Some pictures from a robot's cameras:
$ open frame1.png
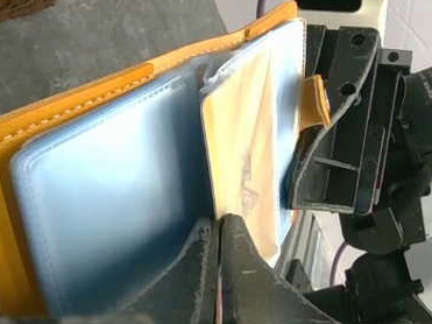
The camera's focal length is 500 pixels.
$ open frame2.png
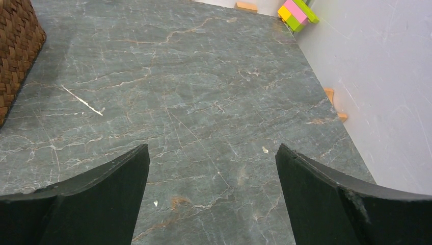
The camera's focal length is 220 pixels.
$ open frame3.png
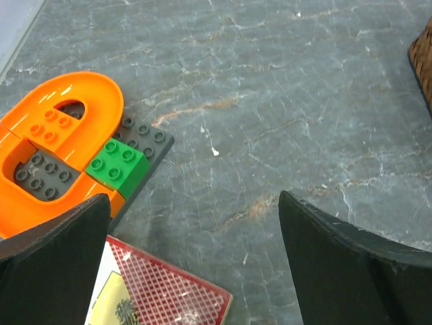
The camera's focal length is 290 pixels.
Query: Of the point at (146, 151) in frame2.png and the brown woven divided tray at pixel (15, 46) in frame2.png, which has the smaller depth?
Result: point at (146, 151) in frame2.png
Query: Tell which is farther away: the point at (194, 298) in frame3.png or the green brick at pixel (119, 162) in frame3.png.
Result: green brick at pixel (119, 162) in frame3.png
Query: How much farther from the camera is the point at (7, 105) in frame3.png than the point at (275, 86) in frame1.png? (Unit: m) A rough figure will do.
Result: 0.10
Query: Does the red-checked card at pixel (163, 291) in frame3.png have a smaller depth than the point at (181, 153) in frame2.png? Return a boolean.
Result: True
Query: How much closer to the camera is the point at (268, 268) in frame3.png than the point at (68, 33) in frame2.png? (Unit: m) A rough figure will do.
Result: 0.14
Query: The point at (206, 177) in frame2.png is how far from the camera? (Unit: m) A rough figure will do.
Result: 0.24
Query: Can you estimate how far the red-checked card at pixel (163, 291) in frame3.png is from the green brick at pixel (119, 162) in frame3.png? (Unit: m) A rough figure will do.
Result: 0.09
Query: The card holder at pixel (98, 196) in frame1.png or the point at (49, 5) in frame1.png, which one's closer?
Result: card holder at pixel (98, 196) in frame1.png
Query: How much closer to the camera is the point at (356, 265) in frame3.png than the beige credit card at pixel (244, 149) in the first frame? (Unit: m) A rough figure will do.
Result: 0.08
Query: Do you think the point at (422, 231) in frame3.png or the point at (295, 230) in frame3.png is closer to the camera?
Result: point at (295, 230) in frame3.png
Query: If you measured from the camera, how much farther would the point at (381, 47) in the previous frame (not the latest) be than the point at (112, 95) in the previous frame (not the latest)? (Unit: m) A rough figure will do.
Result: 0.07
